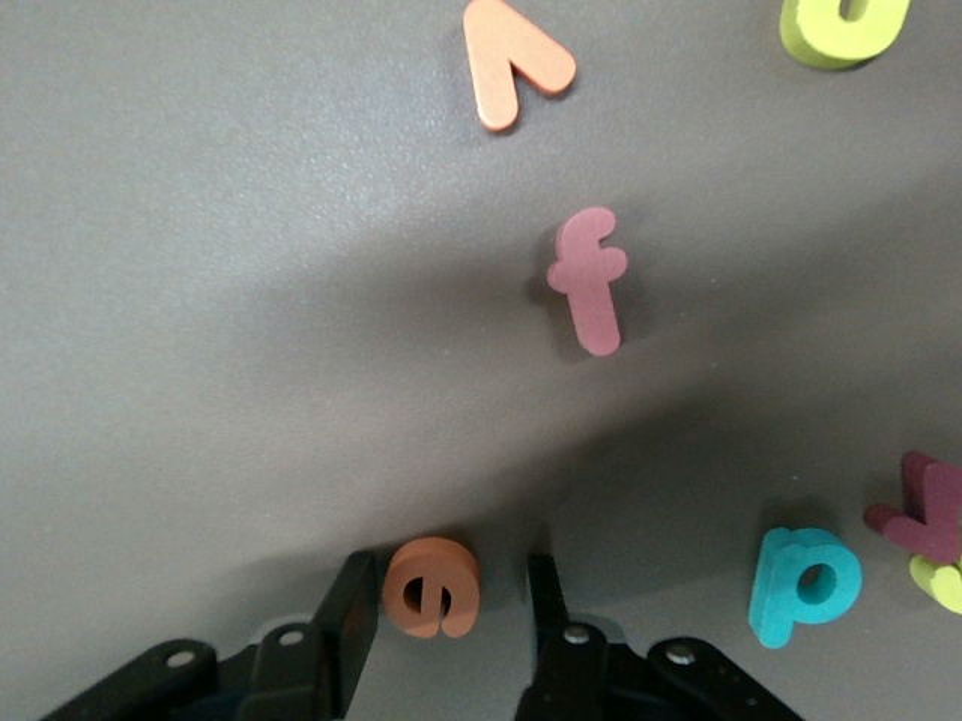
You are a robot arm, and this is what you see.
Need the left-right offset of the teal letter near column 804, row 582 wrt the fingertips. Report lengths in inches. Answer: 3.8in right
